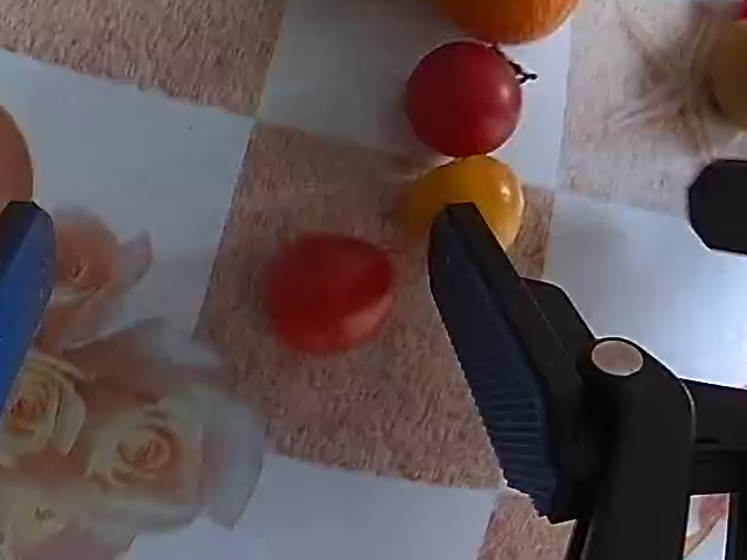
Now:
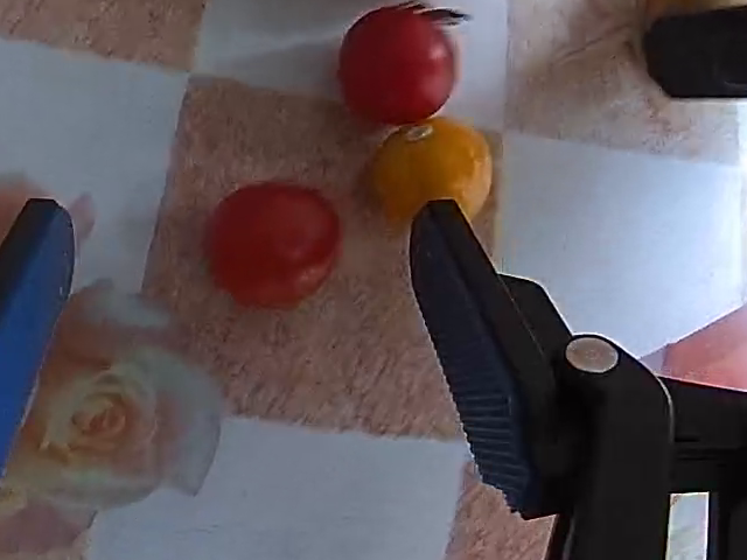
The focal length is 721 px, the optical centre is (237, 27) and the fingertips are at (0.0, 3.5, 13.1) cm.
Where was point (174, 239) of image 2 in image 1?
[230, 282]
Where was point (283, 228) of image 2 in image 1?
[337, 277]
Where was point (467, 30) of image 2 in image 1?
[530, 86]
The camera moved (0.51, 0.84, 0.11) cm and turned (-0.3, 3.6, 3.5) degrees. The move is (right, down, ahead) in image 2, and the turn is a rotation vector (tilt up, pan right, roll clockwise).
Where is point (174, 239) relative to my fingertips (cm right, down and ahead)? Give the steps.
Same point in image 1: (230, 282)
Lens distortion: too large to triangulate
Estimated depth ≈ 13.0 cm
Right of the camera ≈ -1.2 cm
Down from the camera ≈ 4.0 cm
Offset = (right, down, depth) − fingertips = (-1.2, 4.0, 13.0) − (0.0, 3.5, 13.1) = (-1.2, 0.5, -0.1) cm
Between the fingers? yes
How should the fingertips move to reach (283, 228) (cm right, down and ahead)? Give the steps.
Same point in image 1: (337, 277)
Lens distortion: too large to triangulate
Estimated depth ≈ 11.4 cm
Right of the camera = (x − centre x) × depth / focal length = (283 − 237) × 11.4 / 721 = 0.7 cm
Down from the camera = (y − centre y) × depth / focal length = (228 − 27) × 11.4 / 721 = 3.2 cm
Offset = (right, down, depth) − fingertips = (0.7, 3.2, 11.4) − (0.0, 3.5, 13.1) = (0.7, -0.3, -1.7) cm
Between the fingers? yes
